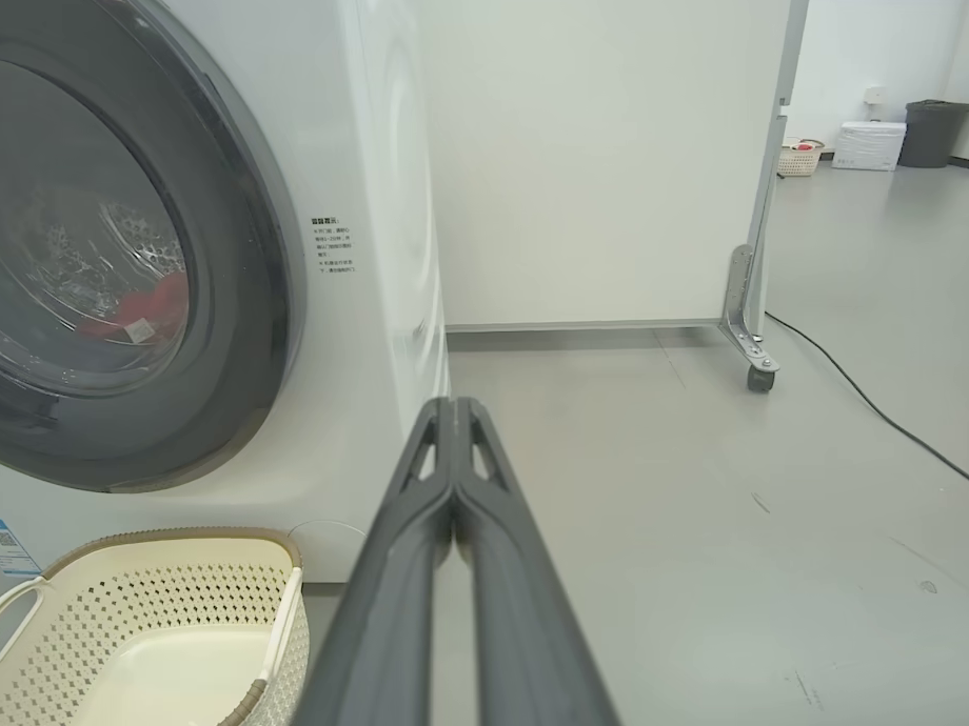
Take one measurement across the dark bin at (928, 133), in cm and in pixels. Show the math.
Actual size ≈ 22.1 cm
Endpoints: (905, 130), (957, 138)
Size in pixels = √((957 − 905)² + (138 − 130)²) = 53 px
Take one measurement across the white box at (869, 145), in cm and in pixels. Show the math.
Actual size ≈ 28.3 cm
Endpoints: (834, 143), (900, 147)
Size in pixels = √((900 − 834)² + (147 − 143)²) = 66 px
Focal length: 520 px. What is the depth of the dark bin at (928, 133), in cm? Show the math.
Depth = focal length × actual size / size in pixels = 520 × 22.1 / 53 = 216.8 cm
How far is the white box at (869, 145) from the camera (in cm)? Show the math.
Depth = focal length × actual size / size in pixels = 520 × 28.3 / 66 = 223.0 cm
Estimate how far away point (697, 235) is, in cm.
93.4
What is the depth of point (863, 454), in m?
0.761
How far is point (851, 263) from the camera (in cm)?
137.3
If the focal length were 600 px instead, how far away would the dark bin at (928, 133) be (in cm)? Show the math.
Depth = focal length × actual size / size in pixels = 600 × 22.1 / 53 = 250.2 cm
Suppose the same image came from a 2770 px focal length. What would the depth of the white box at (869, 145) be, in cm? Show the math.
Depth = focal length × actual size / size in pixels = 2770 × 28.3 / 66 = 1187.7 cm
